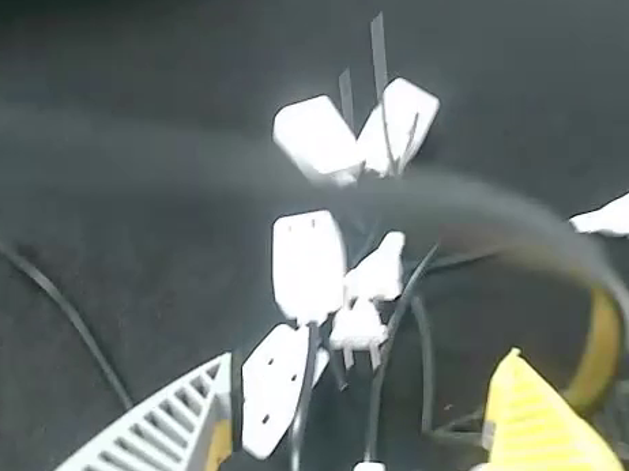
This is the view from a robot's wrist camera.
Prompt: Can you measure point column 66, row 222 to point column 271, row 154?
a: 11.2 cm b: 17.4 cm
Response: a

Prompt: Which is further into the scene, point column 433, row 56 or point column 266, row 304?
a: point column 266, row 304 b: point column 433, row 56
Response: b

Prompt: How far off is point column 271, row 154 from whoever took this picture?
a: 33.6 cm b: 51.4 cm
Response: a

Prompt: How far is it from point column 72, row 204 over to point column 350, row 379?
a: 31.7 cm b: 63.0 cm c: 15.9 cm d: 8.0 cm
Response: c

